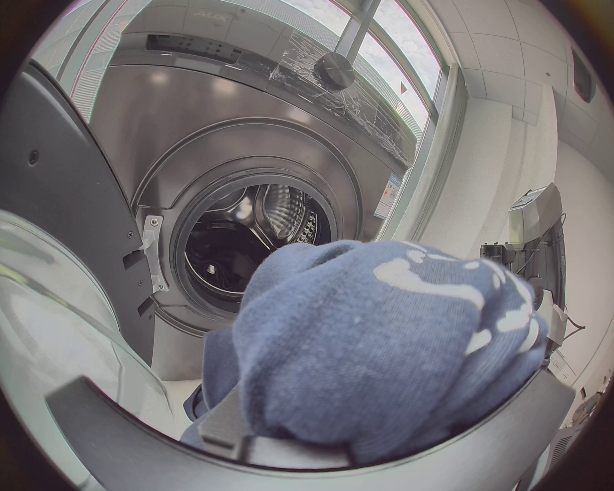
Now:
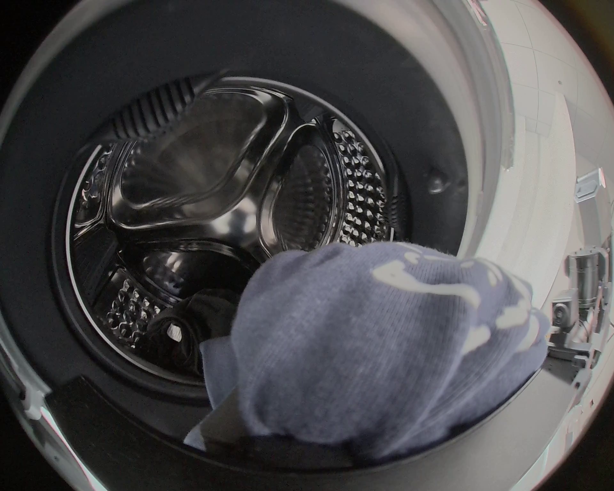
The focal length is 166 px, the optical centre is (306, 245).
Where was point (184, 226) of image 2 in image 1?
[211, 213]
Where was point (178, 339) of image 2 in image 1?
[213, 272]
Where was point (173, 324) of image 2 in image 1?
[211, 264]
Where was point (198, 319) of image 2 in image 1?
[223, 262]
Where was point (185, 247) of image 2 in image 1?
[209, 226]
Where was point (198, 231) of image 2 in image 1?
[217, 217]
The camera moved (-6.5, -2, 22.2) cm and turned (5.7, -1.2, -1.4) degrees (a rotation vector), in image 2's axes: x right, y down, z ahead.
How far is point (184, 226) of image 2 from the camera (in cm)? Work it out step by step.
Match in image 1: (211, 213)
Lens distortion: too large to triangulate
Depth ≈ 24.9 cm
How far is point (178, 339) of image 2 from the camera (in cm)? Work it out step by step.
Match in image 1: (213, 272)
Lens distortion: too large to triangulate
Depth ≈ 16.4 cm
